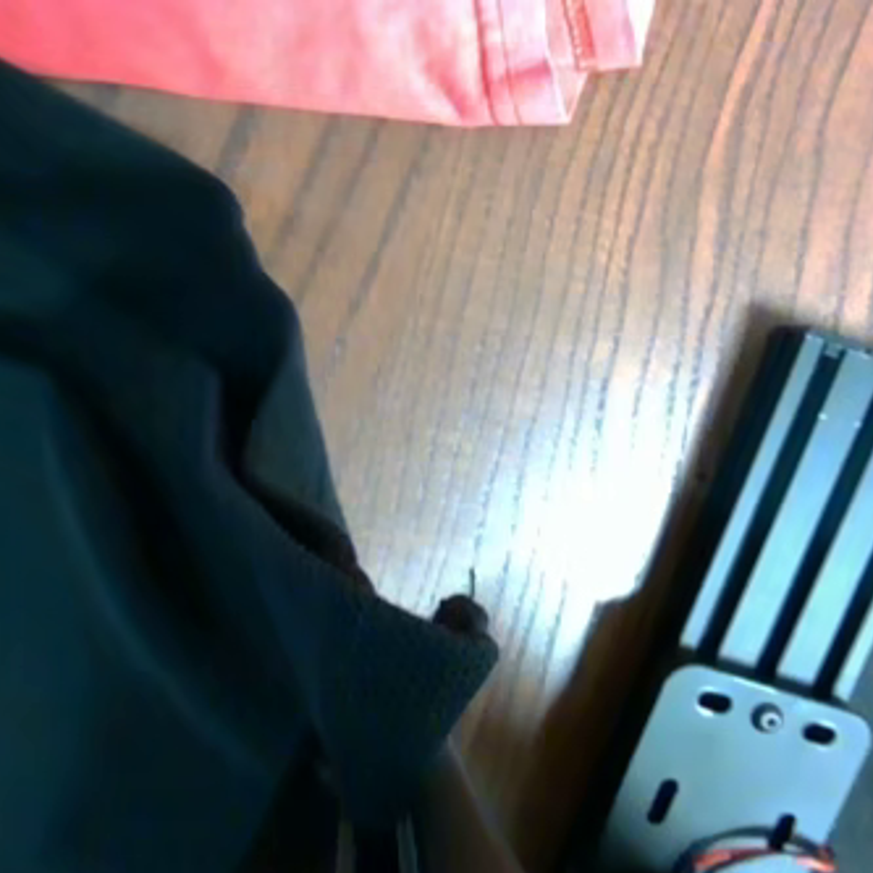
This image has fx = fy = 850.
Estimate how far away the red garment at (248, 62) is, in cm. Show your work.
Actual span ≈ 17.4 cm
Opposite edges: (17, 62), (635, 62)
Span in pixels = 635 - 17 = 618 px
Distance from the camera = focal length · actual span / span in pixels = 850 · 17.4 / 618 = 23.9 cm
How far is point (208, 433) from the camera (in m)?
0.247
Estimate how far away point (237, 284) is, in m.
0.246
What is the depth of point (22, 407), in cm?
25.4
